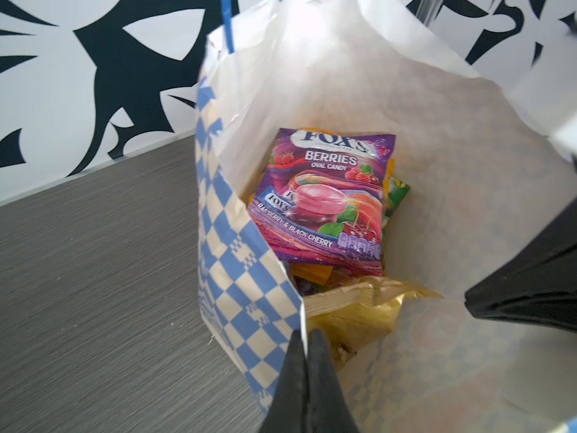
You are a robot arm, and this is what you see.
<question>What depth does the camera see the spot at pixel column 549, row 110 at?</question>
<answer>0.061 m.</answer>
<question>Say the depth of the spot at pixel column 428, row 128.</question>
<answer>0.246 m.</answer>
<question>What's the range from the camera to the spot at pixel column 125, row 167?</question>
<answer>0.446 m.</answer>
<question>Which is the more distant of the spot at pixel column 181, row 350 and the spot at pixel column 505, row 43?</question>
<answer>The spot at pixel column 505, row 43.</answer>
<question>How far does the camera sit from the spot at pixel column 324, row 181?</question>
<answer>0.236 m.</answer>
